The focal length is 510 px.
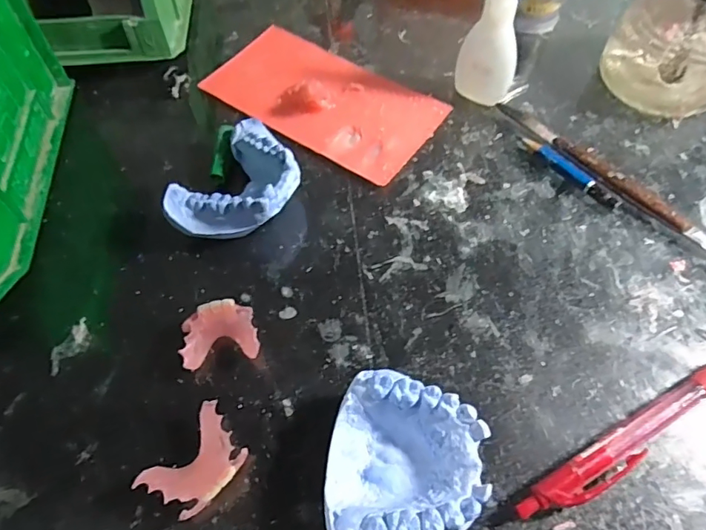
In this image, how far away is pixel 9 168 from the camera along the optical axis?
259 mm

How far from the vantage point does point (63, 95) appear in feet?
1.033

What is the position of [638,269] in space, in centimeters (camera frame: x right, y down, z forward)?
(14.6, 0.2, 25.8)

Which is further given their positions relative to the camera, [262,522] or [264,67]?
[264,67]

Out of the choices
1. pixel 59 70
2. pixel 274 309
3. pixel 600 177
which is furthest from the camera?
pixel 59 70

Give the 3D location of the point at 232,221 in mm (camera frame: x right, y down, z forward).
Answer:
(-60, -22, 251)

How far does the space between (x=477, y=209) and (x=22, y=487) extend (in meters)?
0.248

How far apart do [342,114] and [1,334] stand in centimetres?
21.7

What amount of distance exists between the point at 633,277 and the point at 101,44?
336mm

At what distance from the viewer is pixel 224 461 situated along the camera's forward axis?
20.0cm

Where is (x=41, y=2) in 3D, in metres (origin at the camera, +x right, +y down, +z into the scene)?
(-0.203, -0.171, 0.329)

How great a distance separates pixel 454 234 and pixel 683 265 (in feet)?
0.377

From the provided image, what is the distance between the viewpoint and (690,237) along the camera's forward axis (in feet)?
0.858

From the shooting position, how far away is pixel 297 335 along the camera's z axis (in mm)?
244

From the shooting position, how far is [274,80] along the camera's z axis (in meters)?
0.327

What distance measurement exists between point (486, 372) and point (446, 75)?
0.199m

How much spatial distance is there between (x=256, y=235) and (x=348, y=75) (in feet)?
0.436

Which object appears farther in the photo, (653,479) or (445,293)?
(445,293)

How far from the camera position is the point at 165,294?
254 mm

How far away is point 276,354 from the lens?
23.8 centimetres

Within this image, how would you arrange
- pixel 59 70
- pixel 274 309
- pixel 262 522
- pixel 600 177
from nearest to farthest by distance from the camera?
pixel 262 522 < pixel 274 309 < pixel 600 177 < pixel 59 70

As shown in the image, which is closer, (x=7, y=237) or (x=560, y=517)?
(x=560, y=517)

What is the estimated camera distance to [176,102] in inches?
12.84
